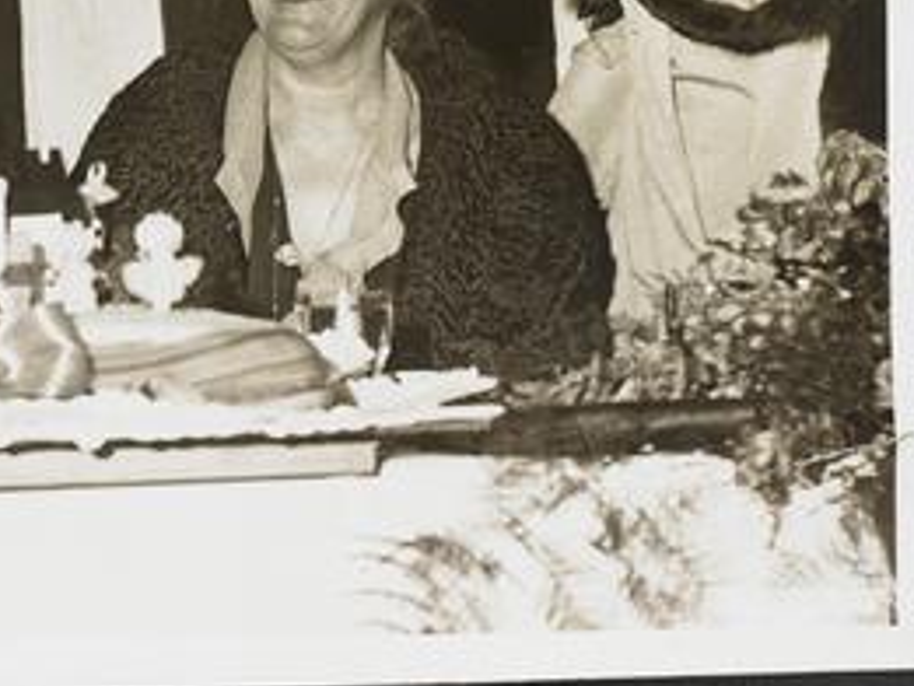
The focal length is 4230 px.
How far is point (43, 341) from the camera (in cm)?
435.1
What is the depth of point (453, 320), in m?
4.371
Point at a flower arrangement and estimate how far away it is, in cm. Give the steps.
Position in the image: (779, 327)
Opposite edges: (740, 460), (884, 152)
Size in pixels = √((884 - 740)² + (460 - 152)²) = 340 px
True size ≈ 35.4 cm
Depth = focal length · true size / size in pixels = 4230 · 35.4 / 340 = 440.4 cm
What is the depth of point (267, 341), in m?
4.358
